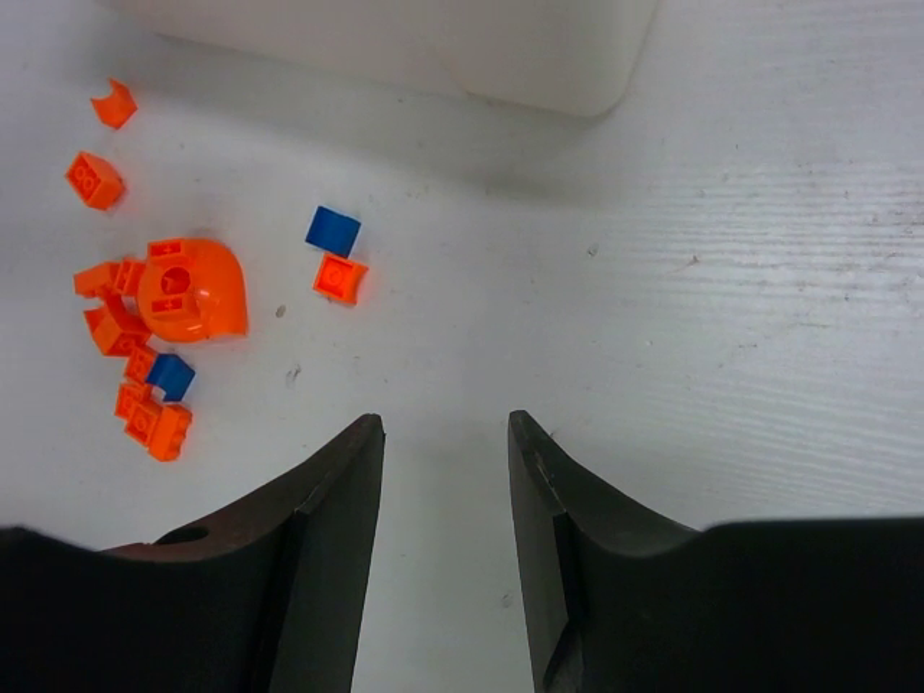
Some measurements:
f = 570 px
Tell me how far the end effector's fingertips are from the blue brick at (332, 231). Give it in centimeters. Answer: 11.0cm
